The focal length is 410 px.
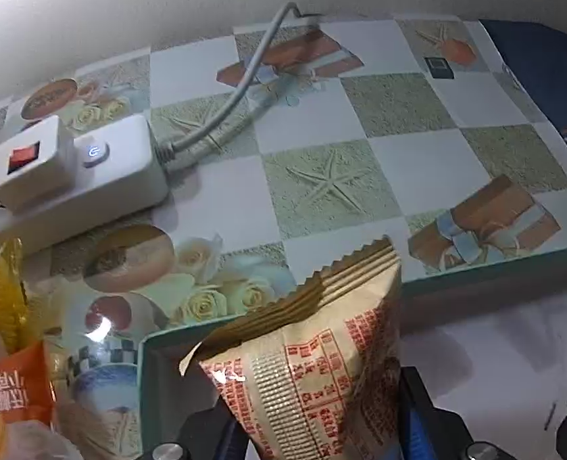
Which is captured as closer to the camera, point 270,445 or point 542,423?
point 270,445

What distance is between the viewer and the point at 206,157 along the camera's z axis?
23.5 cm

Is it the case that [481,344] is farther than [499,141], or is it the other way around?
[499,141]

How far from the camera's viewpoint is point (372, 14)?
11.80 inches

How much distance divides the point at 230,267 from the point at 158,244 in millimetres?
42

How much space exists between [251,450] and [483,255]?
5.95 inches

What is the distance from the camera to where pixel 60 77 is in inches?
11.10

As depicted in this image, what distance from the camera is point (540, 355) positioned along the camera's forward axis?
0.539ft

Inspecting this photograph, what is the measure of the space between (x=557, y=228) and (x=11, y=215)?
315 millimetres

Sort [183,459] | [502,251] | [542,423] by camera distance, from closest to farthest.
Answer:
1. [183,459]
2. [542,423]
3. [502,251]

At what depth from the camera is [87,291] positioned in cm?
19.3

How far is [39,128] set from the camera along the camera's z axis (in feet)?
0.606

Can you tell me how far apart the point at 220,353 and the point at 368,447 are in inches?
1.65

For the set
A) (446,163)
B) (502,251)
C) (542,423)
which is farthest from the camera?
(446,163)

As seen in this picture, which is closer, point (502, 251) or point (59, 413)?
point (59, 413)

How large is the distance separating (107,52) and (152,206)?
170mm

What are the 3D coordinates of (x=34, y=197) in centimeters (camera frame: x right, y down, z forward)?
(-13.2, -2.1, 18.5)

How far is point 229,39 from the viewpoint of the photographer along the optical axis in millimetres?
287

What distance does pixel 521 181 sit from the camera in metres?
0.221

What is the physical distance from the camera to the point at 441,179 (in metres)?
0.222

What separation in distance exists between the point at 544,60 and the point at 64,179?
1.300ft

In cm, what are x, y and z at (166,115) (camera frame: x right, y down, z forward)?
(-7.8, -7.7, 25.4)

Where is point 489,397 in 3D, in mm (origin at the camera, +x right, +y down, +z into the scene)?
(94, 75, 156)
